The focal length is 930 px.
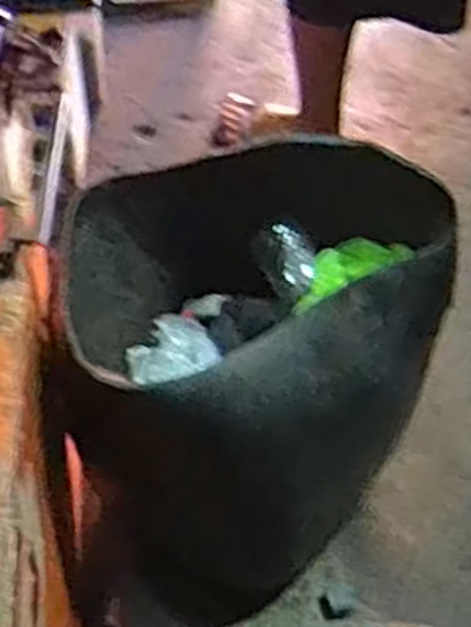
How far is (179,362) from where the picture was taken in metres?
0.902

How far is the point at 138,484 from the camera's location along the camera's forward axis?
39.30 inches

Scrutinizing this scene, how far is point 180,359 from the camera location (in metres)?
0.906

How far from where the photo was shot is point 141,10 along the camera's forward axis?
175.7 centimetres

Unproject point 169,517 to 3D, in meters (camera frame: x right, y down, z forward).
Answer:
(-0.071, 0.221, 0.991)

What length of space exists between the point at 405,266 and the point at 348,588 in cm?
39.8

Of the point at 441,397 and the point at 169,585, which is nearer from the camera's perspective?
the point at 169,585

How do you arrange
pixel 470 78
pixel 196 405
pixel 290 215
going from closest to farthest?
pixel 196 405 → pixel 290 215 → pixel 470 78

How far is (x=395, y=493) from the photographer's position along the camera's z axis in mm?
1093

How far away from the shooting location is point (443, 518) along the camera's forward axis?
1095mm

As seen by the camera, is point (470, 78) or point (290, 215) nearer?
point (290, 215)

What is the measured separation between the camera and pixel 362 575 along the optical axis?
1.009 metres

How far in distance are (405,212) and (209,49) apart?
2.543 feet

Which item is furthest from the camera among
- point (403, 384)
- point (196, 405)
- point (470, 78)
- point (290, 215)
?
point (470, 78)

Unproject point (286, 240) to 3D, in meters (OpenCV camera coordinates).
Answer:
(0.055, -0.077, 0.998)

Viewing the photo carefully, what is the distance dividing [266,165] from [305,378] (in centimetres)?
33.6

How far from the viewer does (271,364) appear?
754 mm

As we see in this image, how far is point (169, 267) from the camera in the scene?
1.038 m

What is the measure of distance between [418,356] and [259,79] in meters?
0.809

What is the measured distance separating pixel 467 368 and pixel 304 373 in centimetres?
55.2

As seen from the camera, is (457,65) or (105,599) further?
(457,65)

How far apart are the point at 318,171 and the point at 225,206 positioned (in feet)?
0.356

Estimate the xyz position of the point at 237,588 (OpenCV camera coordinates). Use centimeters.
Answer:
(0.3, 30.2, 99.9)
